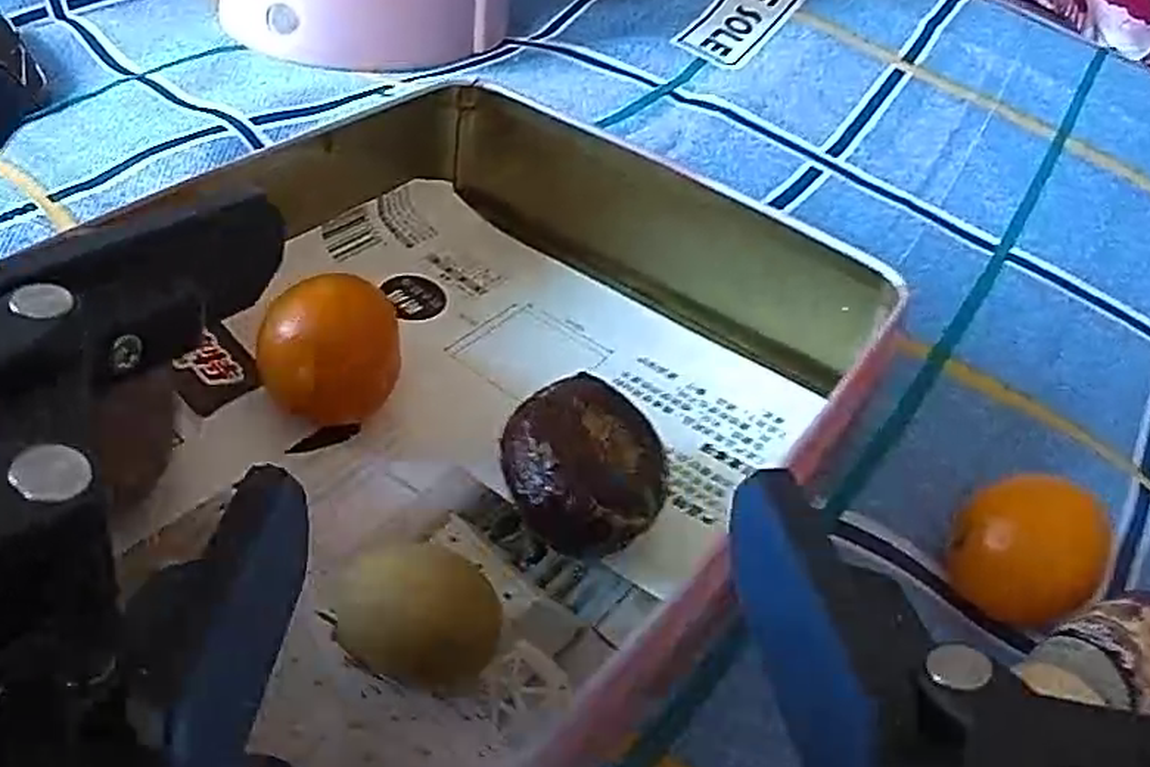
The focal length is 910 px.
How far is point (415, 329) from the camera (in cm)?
24.2
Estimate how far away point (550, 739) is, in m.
0.105
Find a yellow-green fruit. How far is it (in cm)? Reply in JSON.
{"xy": [419, 611], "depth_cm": 15.1}
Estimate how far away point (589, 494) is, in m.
0.168
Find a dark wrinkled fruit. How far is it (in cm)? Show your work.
Position in the image: (586, 463)
Opposite edges: (537, 392), (629, 545)
Apparent size = sqrt((629 - 537)^2 + (545 - 392)^2) = 179 px
True size ≈ 3.6 cm
Distance = focal length * true size / apparent size = 910 * 3.6 / 179 = 18.3 cm
